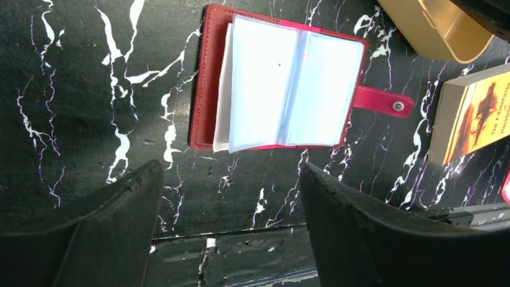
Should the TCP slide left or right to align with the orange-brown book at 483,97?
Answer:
right
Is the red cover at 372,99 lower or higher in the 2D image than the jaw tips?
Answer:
higher
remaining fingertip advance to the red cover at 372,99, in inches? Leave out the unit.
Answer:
4.9
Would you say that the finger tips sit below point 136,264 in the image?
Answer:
no
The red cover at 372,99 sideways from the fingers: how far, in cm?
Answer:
right: 13.6
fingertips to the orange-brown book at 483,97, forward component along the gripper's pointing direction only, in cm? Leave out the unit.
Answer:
17.8
